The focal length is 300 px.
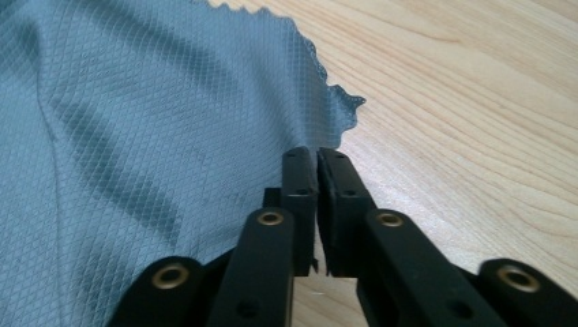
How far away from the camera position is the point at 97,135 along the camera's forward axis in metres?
0.11

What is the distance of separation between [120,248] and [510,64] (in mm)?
203

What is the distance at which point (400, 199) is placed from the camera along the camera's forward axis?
13.3cm

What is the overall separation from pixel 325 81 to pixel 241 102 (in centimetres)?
4.9

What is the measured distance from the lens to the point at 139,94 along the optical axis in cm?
12.0

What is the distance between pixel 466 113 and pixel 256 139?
4.34 inches

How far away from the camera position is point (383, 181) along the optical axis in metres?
0.14

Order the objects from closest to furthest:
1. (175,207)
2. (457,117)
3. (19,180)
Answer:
(175,207) → (19,180) → (457,117)

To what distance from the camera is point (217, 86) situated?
0.12m

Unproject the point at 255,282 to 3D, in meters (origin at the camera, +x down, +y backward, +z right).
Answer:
(0.021, -0.052, -0.006)

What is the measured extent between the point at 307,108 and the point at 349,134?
0.04m

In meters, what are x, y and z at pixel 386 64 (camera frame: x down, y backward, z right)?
(-0.052, -0.156, 0.052)

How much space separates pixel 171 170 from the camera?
107 millimetres

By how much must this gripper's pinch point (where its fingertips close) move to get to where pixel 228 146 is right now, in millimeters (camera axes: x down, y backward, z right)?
(-13, 1, -31)

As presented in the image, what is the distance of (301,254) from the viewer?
0.247 feet

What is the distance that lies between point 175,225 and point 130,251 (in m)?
0.01

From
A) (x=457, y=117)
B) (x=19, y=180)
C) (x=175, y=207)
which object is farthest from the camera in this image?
(x=457, y=117)

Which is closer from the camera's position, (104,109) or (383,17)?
(104,109)

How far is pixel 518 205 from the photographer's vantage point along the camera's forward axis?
0.14 metres

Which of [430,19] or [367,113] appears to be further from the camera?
[430,19]

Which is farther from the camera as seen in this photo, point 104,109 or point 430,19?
point 430,19

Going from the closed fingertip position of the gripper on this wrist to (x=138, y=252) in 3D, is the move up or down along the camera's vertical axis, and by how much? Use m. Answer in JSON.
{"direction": "down", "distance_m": 0.022}

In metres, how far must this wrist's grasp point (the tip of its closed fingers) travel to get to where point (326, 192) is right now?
0.03

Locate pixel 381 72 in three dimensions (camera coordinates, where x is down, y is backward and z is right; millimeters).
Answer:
(-47, -154, 48)

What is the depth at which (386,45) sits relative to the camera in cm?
15.9

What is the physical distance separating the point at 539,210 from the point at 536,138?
3.7 centimetres

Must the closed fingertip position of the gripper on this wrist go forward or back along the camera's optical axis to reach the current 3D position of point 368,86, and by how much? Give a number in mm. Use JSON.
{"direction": "forward", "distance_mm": 39}
